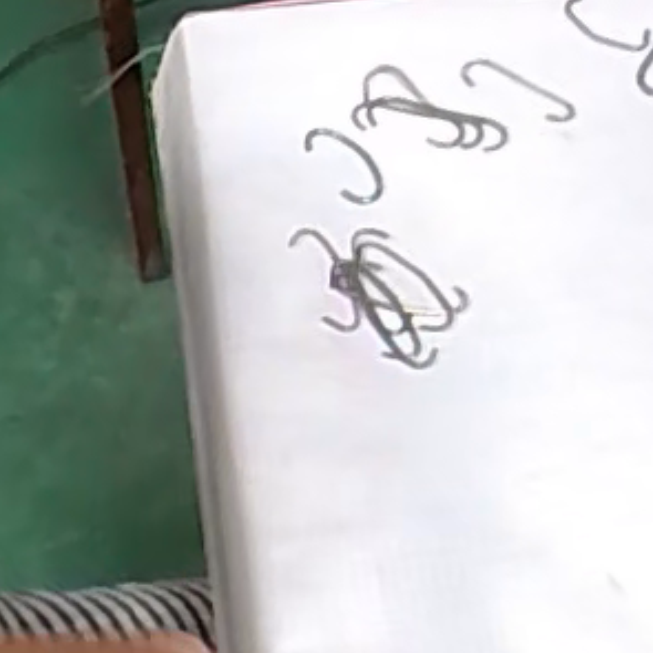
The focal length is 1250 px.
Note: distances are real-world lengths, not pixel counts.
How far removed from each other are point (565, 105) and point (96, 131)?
44.95 inches

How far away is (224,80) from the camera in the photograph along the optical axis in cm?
44.5

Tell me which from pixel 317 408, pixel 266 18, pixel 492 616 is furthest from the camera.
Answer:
pixel 266 18

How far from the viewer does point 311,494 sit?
353 millimetres

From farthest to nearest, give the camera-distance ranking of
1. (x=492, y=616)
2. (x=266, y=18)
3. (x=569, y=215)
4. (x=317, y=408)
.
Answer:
(x=266, y=18) → (x=569, y=215) → (x=317, y=408) → (x=492, y=616)

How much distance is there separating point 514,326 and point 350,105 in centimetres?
10.4

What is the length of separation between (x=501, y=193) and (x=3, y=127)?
48.86 inches

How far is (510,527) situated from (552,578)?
0.058 ft

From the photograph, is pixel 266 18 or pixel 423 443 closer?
pixel 423 443

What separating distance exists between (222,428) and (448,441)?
0.066m

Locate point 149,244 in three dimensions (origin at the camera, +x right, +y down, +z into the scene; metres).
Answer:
(-0.192, -0.089, 1.348)

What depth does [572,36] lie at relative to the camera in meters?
0.467

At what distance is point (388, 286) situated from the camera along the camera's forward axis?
39.4 centimetres

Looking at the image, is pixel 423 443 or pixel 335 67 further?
pixel 335 67

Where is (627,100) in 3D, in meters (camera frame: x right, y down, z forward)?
(0.105, -0.079, 0.447)

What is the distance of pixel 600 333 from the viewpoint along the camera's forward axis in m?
0.389

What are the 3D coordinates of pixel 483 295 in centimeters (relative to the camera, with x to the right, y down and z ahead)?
(4.8, -1.0, 39.4)

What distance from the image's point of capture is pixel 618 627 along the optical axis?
1.104 feet

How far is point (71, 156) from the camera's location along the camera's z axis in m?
1.506

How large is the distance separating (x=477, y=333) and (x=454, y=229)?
39 millimetres

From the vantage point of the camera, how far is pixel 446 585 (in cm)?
33.8

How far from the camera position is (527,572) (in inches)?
13.49

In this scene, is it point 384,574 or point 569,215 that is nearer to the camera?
point 384,574
